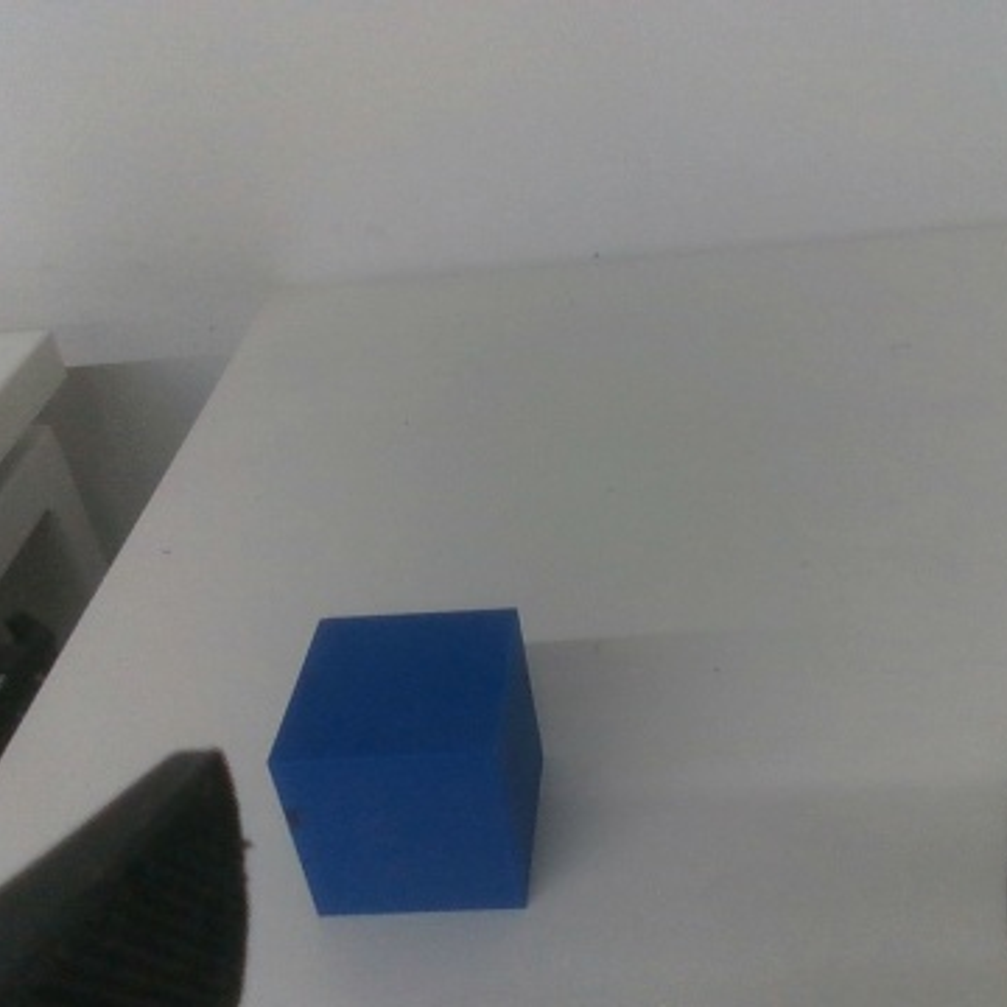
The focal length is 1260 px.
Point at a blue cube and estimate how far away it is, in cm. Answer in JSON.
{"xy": [409, 745], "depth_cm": 25.2}
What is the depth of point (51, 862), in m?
0.10
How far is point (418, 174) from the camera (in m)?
0.58
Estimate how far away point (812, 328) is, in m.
0.52
